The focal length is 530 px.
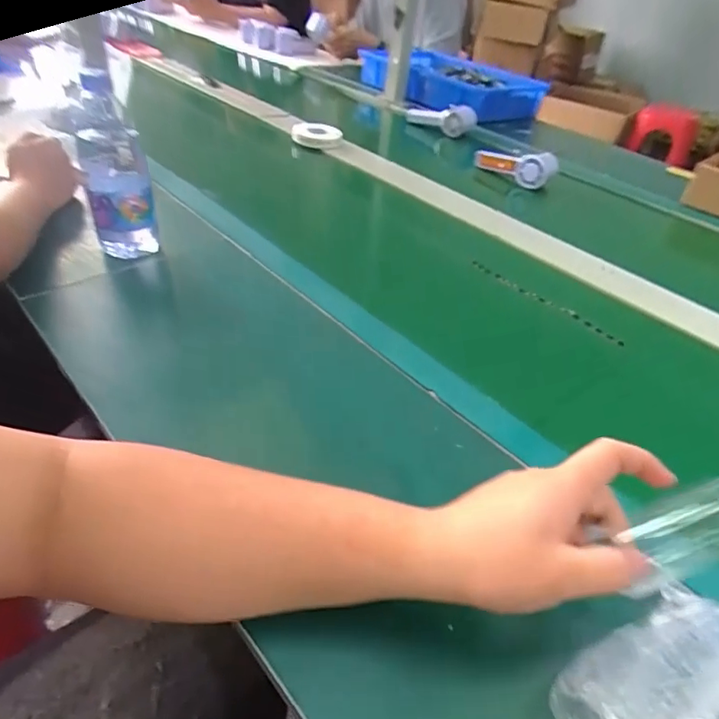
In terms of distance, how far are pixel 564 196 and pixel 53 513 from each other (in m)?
0.99

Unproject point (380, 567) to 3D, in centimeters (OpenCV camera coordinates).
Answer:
(1.2, 11.9, 30.3)

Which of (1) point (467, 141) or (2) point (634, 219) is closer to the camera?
(2) point (634, 219)

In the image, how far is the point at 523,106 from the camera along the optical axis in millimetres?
1337

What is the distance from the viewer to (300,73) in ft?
4.64

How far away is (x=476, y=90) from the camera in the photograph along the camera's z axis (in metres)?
1.23

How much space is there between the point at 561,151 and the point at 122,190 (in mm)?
973

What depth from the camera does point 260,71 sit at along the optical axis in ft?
5.21

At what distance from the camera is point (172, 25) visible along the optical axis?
1757 mm

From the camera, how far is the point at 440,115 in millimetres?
1174

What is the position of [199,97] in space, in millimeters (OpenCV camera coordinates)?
(-345, -563, 1142)

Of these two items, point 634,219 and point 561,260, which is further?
point 634,219

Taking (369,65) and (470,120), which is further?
(369,65)

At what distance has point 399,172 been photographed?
36.90 inches

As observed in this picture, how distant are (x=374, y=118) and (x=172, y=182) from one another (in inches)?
29.23

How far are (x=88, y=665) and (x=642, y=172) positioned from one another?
1346 millimetres

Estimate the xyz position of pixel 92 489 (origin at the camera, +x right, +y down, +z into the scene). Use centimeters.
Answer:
(-15.2, 7.4, 30.3)

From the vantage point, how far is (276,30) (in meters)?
1.55

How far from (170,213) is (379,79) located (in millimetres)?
1014

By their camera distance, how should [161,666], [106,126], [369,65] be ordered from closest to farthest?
1. [161,666]
2. [106,126]
3. [369,65]

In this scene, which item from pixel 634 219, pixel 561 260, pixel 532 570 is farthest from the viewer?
pixel 634 219

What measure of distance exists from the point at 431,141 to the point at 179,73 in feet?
1.95

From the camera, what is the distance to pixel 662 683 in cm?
29.0
